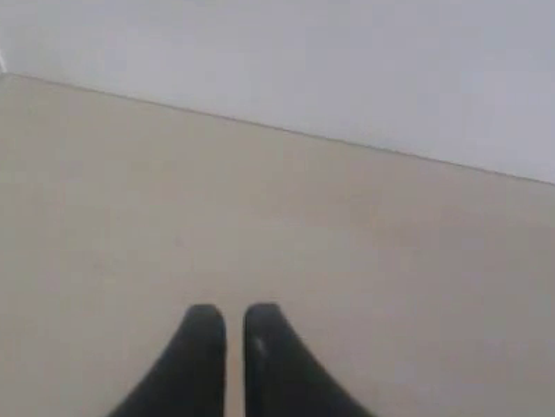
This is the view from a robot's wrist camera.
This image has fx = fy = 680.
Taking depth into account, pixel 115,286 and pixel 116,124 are 19.8 centimetres apart.
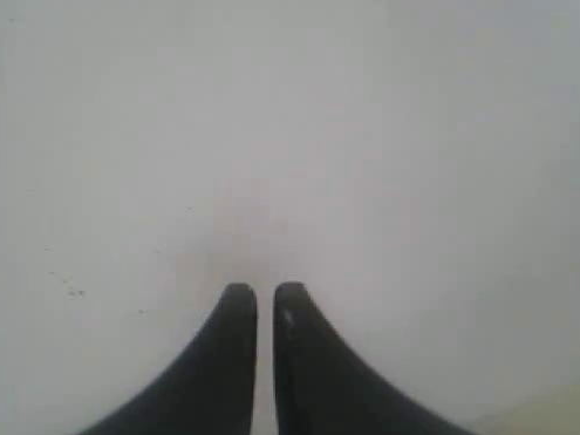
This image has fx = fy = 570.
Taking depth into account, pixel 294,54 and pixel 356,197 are 19.5 centimetres apart.
